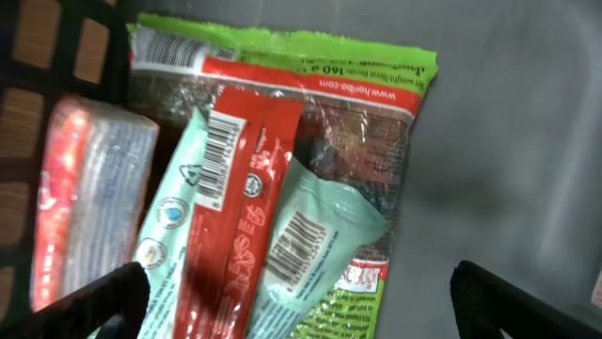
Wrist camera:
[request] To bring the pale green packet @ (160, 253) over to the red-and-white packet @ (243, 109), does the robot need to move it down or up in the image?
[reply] up
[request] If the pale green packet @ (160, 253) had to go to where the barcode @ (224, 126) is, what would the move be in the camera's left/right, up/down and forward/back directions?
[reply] right by 1.1 inches, then up by 1.9 inches, then back by 0.4 inches
